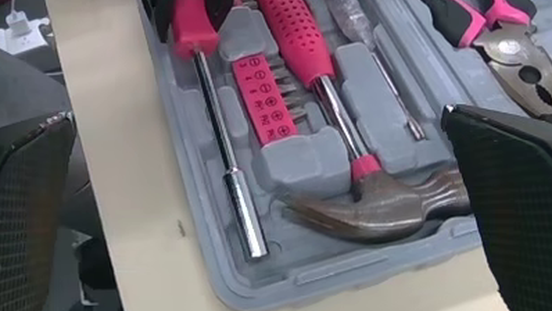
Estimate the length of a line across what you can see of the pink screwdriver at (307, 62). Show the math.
Real span ≈ 1.9 cm
Opposite edges: (292, 70), (329, 51)
Apparent span = √((329 − 292)² + (70 − 51)²) = 42 px
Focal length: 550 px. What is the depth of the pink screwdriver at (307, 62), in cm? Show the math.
Distance = focal length × real span / apparent span = 550 × 1.9 / 42 = 24.9 cm
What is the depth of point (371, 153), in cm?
22.8
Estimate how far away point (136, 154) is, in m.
0.250
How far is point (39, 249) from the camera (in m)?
0.083
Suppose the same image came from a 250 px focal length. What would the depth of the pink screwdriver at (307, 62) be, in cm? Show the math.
Distance = focal length × real span / apparent span = 250 × 1.9 / 42 = 11.3 cm
